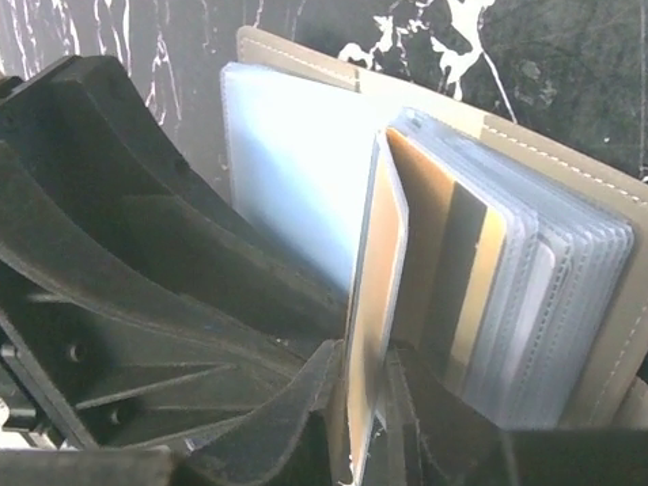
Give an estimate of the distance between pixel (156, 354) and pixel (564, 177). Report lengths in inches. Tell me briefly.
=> The direct distance between pixel (156, 354) and pixel (564, 177) works out to 4.6in.
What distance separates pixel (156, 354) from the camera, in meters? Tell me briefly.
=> Relative to the camera, pixel (156, 354) sits at a depth of 0.168m.
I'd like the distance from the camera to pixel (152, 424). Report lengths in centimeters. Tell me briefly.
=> Pixel (152, 424) is at a depth of 18.4cm.
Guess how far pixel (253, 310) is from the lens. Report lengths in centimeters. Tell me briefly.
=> Pixel (253, 310) lies at roughly 18.6cm from the camera.
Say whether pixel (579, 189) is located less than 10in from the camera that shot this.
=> Yes.
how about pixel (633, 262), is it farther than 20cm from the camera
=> No.
